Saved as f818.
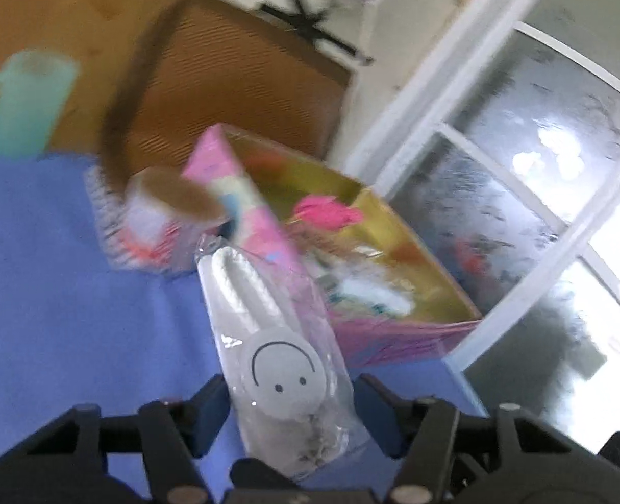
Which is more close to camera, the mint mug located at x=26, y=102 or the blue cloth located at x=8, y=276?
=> blue cloth
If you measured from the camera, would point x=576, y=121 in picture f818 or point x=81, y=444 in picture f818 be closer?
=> point x=81, y=444 in picture f818
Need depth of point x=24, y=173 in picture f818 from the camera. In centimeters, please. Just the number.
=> 28.4
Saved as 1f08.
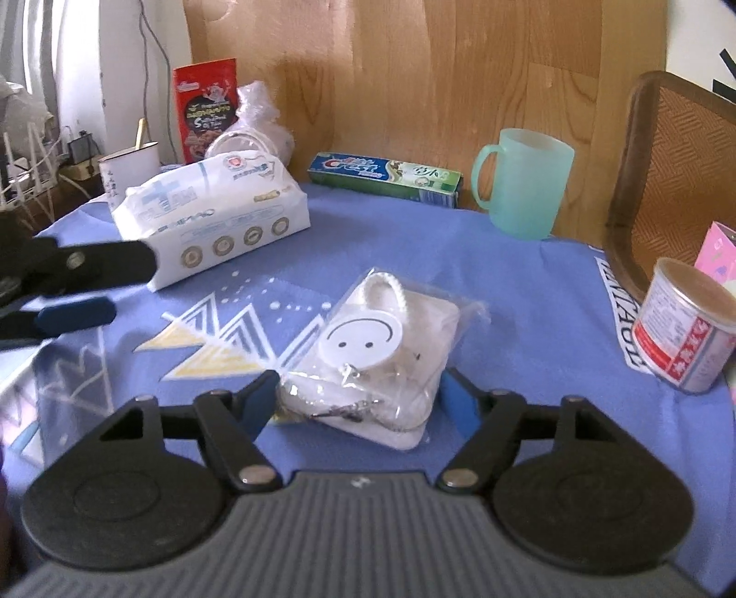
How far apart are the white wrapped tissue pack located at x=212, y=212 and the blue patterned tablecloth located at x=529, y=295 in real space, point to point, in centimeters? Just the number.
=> 24.0
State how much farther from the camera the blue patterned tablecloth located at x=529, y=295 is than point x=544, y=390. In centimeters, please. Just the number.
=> 7.1
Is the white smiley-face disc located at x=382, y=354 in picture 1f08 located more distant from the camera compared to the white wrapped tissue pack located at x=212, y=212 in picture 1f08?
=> no
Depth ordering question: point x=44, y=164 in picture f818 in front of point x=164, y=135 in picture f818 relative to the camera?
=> yes
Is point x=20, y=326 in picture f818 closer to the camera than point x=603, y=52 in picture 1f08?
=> yes
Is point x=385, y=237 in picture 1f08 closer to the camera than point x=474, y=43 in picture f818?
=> yes
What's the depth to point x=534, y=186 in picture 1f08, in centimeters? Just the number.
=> 28.7
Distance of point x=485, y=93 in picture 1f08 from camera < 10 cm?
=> no
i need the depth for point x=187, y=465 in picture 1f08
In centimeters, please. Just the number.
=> 5.4
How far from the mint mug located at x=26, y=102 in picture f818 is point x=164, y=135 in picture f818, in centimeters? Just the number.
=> 20.0
